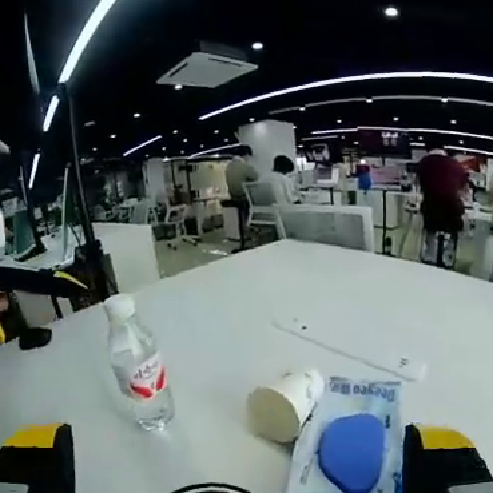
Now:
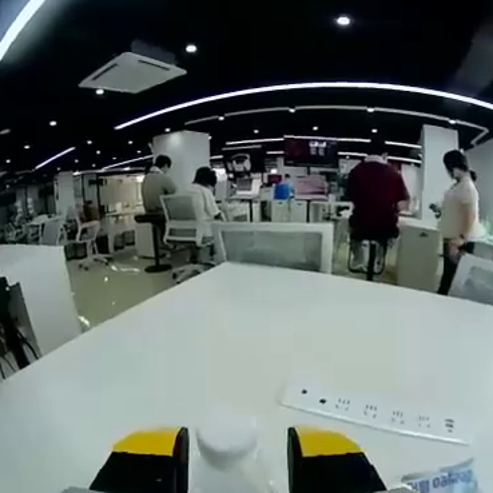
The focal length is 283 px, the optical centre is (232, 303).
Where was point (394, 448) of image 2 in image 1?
[340, 364]
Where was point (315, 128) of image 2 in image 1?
[396, 119]
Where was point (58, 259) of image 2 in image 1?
[145, 236]
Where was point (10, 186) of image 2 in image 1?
[98, 171]
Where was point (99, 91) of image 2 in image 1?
[178, 86]
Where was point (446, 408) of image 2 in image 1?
[411, 353]
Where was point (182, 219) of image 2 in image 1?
[264, 205]
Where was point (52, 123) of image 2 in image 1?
[136, 115]
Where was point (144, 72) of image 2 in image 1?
[218, 69]
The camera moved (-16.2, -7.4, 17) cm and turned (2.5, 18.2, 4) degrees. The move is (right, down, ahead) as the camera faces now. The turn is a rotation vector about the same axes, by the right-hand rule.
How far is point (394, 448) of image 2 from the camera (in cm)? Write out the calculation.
Same point in image 1: (340, 364)
Lens distortion: too large to triangulate
Depth by eye ≈ 28.3 cm
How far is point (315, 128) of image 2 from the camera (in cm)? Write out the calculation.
Same point in image 1: (396, 119)
Lens distortion: too large to triangulate
Depth by eye ≈ 479.5 cm
